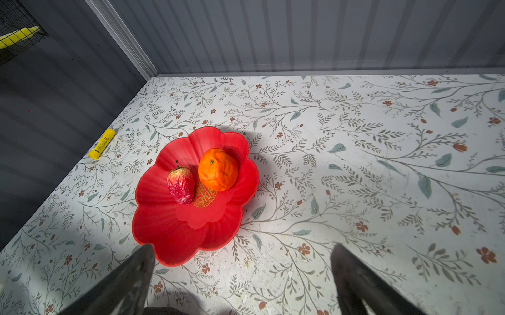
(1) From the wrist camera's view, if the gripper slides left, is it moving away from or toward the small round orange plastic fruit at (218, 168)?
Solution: toward
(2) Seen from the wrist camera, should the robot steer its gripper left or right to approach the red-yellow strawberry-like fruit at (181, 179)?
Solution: left
